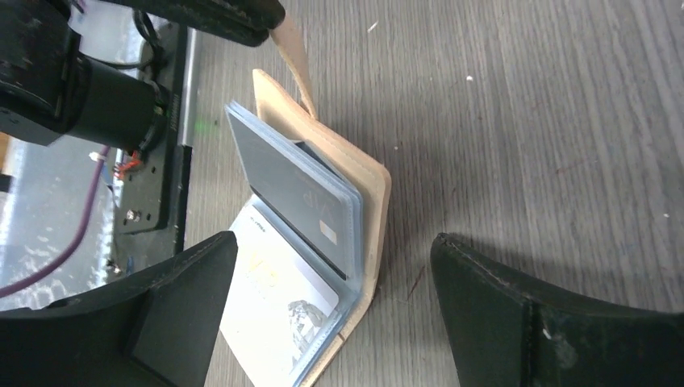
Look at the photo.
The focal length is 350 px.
1. Give me the depth of the white card seen at (275, 306).
Approx. 182 millimeters
2. Which is nearer in depth, the surface at (364, 281) or the holder seen at (376, 201)?
The holder seen at (376, 201)
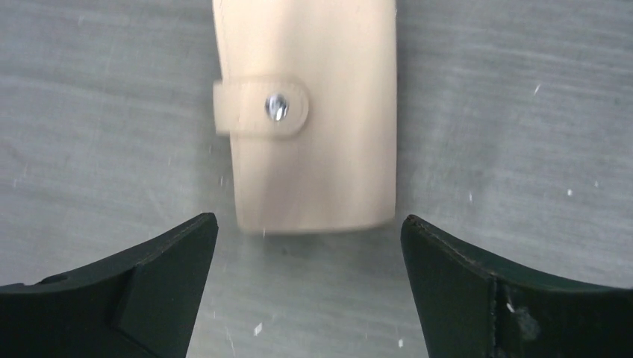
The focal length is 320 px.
3. Give me the depth of the card holder seen at (321, 164).
Approx. 133 millimeters
4. Which is nearer in depth, the surface at (212, 297) or the surface at (76, 304)?
The surface at (76, 304)
